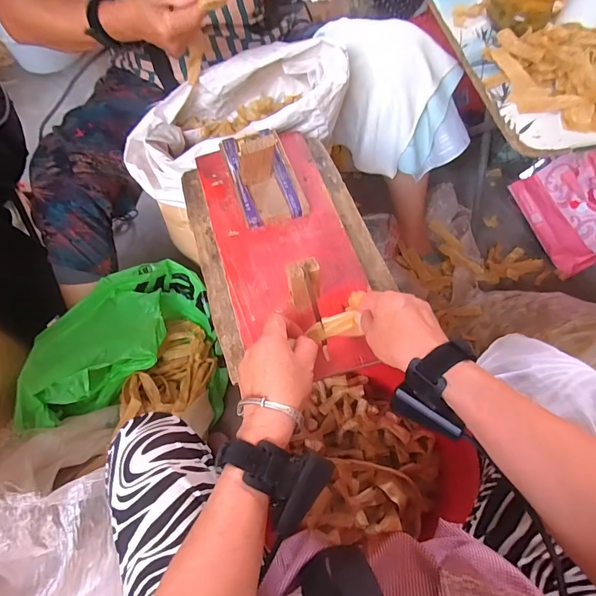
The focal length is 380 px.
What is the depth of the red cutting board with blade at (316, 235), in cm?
48.5
